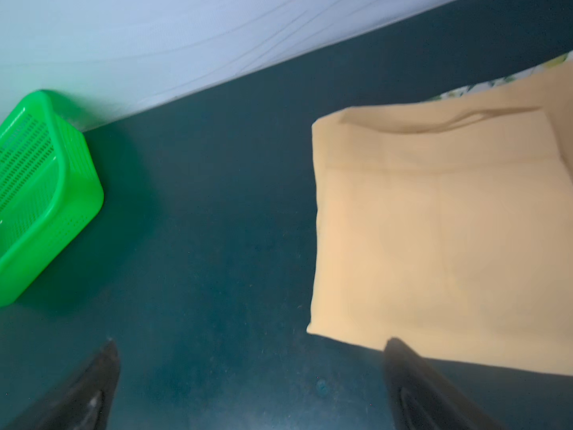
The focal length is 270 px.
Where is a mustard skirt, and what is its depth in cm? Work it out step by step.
Pixel: (455, 237)
Edges: (463, 95), (463, 361)
Size in pixels = 361 - 95 = 266 px
Physical size ≈ 22.2 cm
Distance from the camera = focal length * physical size / size in pixels = 270 * 22.2 / 266 = 22.5 cm
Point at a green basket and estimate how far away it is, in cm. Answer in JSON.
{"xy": [80, 187], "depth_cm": 41.1}
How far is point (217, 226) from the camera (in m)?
0.365
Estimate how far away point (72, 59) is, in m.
0.420
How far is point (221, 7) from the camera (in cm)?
33.9
